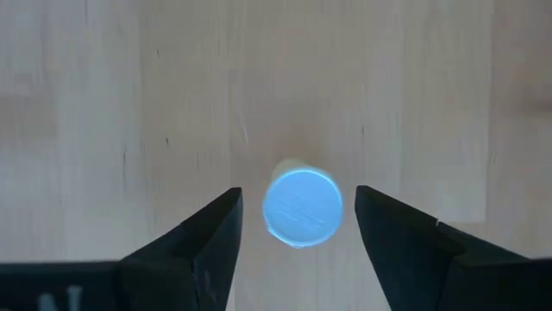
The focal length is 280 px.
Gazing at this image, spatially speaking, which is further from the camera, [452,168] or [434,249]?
[452,168]

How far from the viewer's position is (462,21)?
149 mm

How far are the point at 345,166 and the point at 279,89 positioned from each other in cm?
5.6

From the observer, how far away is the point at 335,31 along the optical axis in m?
0.15

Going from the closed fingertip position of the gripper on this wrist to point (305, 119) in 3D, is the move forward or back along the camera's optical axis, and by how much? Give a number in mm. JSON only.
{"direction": "forward", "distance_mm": 44}

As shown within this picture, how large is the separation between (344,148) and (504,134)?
0.09m

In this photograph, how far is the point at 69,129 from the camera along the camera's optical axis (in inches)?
6.10

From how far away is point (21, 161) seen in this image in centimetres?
15.6

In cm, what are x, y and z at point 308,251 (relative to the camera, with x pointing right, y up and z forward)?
(1.9, -5.6, 15.8)

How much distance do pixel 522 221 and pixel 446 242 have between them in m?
0.14

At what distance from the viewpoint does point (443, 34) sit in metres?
0.15

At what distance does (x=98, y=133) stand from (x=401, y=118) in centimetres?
16.8

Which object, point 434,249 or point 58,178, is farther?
point 58,178

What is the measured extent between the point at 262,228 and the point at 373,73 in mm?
105

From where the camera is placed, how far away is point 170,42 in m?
0.15

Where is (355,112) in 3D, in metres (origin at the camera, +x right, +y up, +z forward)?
(0.044, 0.022, 0.152)

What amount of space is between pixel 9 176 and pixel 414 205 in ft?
0.75

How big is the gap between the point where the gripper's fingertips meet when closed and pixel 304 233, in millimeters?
19

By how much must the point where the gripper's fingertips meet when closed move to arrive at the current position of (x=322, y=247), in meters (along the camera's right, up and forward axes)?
(0.016, -0.034, 0.048)

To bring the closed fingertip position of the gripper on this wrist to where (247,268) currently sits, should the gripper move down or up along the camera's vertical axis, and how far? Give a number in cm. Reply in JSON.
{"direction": "down", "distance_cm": 4.7}

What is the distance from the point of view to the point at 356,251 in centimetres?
15.7

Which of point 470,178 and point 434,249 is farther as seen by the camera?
point 470,178

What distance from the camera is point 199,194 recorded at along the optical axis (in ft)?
0.51

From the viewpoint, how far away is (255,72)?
15.2 cm

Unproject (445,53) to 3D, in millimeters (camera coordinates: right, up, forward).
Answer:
(92, 54, 150)
